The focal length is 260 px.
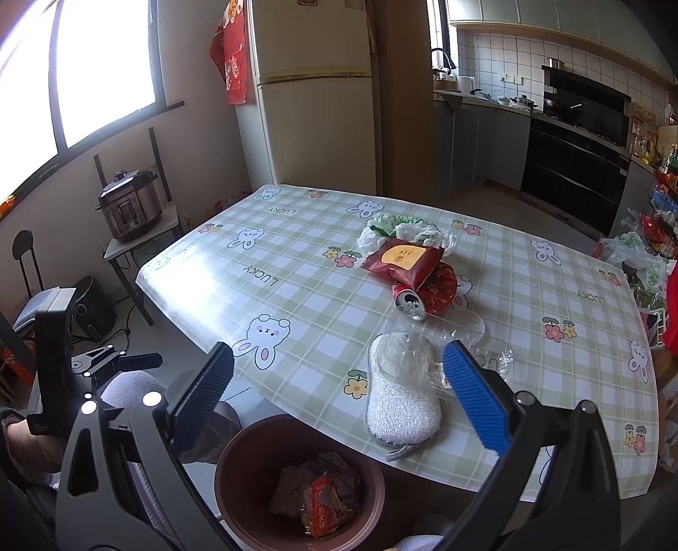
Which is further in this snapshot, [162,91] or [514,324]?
[162,91]

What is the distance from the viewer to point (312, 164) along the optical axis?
912 mm

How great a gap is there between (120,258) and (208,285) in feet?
3.566

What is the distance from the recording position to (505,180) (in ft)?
5.999

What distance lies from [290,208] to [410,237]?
0.390 meters

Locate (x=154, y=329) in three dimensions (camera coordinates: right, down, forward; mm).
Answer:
(-899, 277, 1011)

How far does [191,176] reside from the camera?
3.858 ft

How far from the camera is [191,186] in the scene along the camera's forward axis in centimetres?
120.0

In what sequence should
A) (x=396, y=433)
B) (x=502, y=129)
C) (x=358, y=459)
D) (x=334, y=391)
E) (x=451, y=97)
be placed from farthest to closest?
1. (x=502, y=129)
2. (x=451, y=97)
3. (x=358, y=459)
4. (x=334, y=391)
5. (x=396, y=433)

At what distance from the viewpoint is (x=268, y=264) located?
51.5cm

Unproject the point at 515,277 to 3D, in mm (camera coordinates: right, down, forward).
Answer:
(338, 10, 420)

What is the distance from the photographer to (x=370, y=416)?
25.5 centimetres

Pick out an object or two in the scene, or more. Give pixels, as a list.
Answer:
- red printed packet (324, 498)

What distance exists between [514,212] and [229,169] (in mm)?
1959

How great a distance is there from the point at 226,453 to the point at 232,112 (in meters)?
1.458

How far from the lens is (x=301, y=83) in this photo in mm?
713

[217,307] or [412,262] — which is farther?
[217,307]

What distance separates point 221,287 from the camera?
1.546 feet
